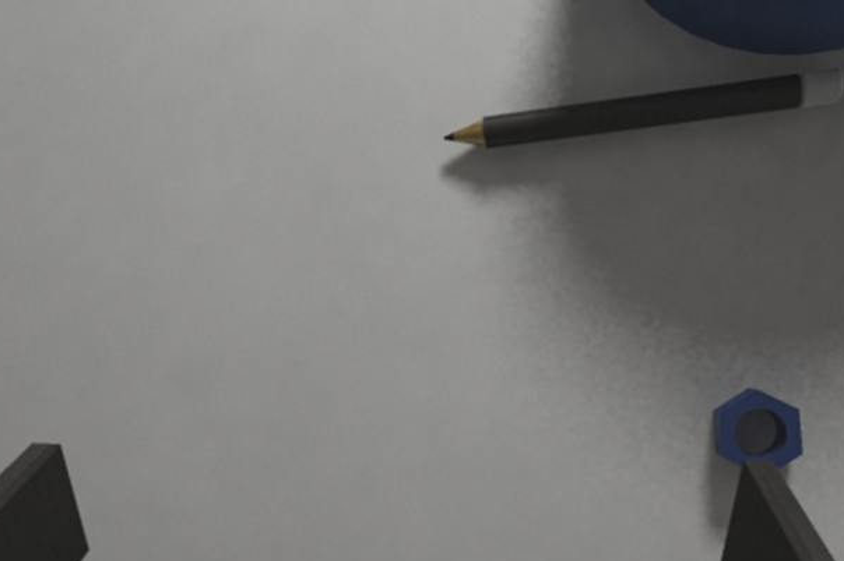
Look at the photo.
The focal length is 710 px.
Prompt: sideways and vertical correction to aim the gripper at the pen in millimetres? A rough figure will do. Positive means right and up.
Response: 58, 45

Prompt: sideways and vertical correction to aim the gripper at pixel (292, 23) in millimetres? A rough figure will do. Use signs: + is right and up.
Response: -44, 65

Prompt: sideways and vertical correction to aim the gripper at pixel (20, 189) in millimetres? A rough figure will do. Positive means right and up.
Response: -132, 18

